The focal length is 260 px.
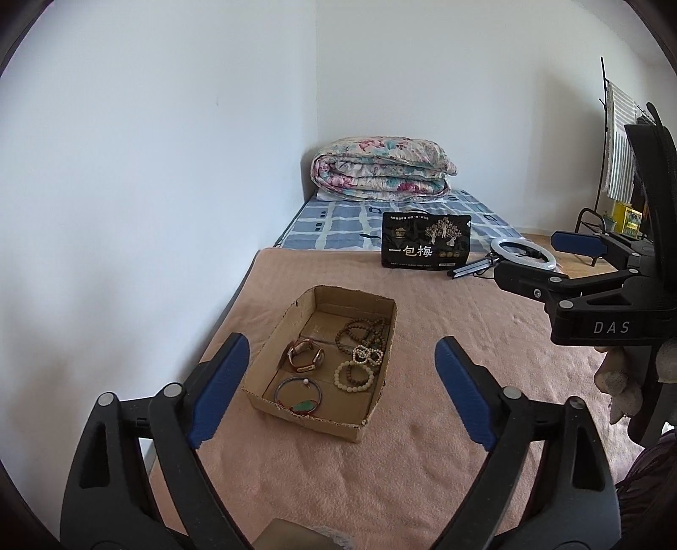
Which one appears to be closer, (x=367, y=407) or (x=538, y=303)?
(x=367, y=407)

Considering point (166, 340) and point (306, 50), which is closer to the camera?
point (166, 340)

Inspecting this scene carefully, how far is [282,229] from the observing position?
959 mm

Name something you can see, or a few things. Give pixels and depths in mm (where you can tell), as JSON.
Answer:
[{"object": "green pendant", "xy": [304, 406], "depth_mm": 326}, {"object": "black snack bag", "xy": [425, 245], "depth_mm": 636}, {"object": "pale bead bracelet", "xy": [354, 376]}, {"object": "folded floral quilt", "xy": [381, 167], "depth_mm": 1214}, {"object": "shallow cardboard box", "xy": [274, 339], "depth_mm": 383}, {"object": "rose-gold watch", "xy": [305, 356], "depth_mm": 413}]

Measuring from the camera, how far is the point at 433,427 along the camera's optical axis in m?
0.293

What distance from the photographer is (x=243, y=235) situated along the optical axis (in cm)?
63.4

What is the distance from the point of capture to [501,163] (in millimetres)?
1536

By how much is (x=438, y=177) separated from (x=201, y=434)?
136.2cm

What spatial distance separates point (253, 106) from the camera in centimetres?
59.5

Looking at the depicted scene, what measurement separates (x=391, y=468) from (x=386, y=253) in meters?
0.502

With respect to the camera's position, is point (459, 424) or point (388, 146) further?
point (388, 146)

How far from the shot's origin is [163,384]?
0.313 metres

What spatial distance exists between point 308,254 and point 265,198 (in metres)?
0.235

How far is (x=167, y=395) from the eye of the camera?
6.8 cm

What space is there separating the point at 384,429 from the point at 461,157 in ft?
5.839

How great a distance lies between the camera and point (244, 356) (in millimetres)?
109

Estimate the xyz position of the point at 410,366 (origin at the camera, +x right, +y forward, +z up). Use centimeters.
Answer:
(11.7, 39.5, -16.4)

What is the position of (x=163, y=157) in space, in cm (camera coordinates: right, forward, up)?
(-26.9, 30.7, 16.8)
